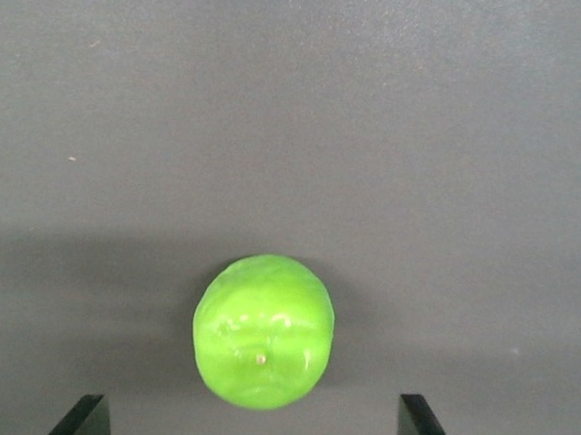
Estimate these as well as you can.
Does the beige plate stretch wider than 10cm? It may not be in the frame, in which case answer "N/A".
N/A
